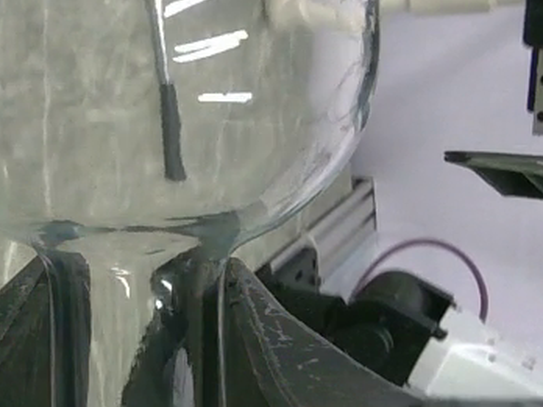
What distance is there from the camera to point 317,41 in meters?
0.109

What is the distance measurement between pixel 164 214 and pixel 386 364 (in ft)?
1.486

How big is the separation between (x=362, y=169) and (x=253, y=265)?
30.1 centimetres

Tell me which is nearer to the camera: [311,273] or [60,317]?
[60,317]

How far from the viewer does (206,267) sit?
118mm

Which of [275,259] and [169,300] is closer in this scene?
[169,300]

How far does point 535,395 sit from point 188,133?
0.473 meters

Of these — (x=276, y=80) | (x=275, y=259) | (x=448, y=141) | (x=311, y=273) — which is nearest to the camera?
(x=276, y=80)

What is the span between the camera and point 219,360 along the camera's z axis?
121 mm

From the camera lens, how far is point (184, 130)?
3.94 inches

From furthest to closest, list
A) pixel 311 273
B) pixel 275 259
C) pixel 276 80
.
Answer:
pixel 311 273
pixel 275 259
pixel 276 80

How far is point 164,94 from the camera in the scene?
9.8 cm

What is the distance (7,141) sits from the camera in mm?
97

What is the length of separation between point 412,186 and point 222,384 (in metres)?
0.737

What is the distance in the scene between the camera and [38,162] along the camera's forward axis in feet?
0.322

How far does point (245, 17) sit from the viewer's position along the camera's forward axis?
0.100m

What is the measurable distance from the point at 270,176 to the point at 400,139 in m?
0.732

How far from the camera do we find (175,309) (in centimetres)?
11.5

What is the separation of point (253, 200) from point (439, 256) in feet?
2.523

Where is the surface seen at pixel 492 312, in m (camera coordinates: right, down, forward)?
(0.257, 0.129, 0.845)

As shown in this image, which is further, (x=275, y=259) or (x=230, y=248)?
(x=275, y=259)

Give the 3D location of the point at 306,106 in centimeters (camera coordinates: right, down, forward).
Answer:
(0.5, -1.6, 11.0)

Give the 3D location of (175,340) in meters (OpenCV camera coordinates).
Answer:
(-0.017, 0.023, 0.115)
